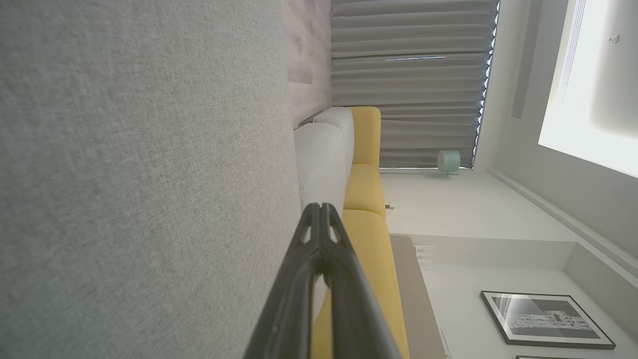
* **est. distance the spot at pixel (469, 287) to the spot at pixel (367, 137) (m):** 1.8
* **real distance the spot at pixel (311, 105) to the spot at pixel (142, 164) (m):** 2.3
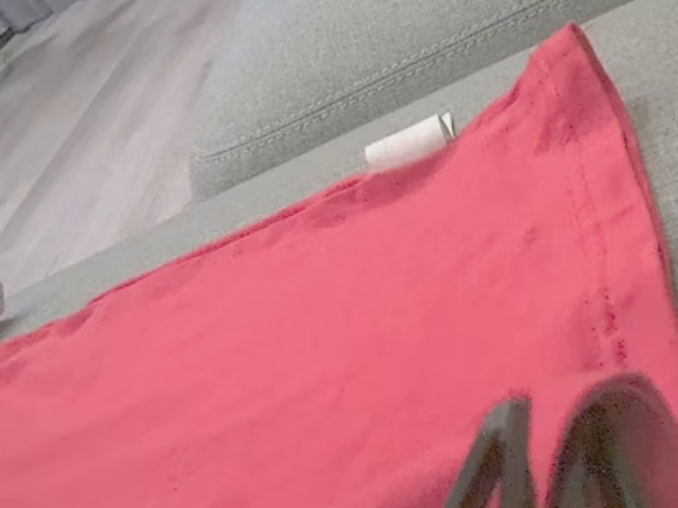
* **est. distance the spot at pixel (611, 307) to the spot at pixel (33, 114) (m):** 2.7
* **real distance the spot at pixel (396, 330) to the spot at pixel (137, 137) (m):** 1.8
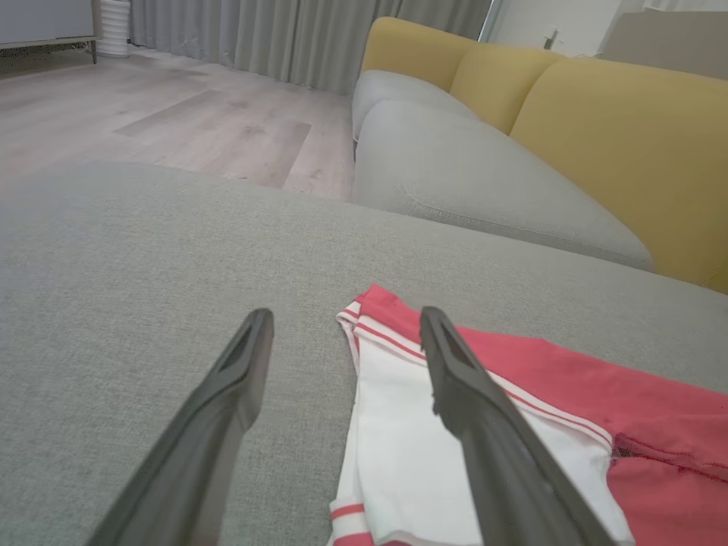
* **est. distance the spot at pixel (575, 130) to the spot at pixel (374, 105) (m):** 0.8
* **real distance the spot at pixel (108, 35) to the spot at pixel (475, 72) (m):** 2.5
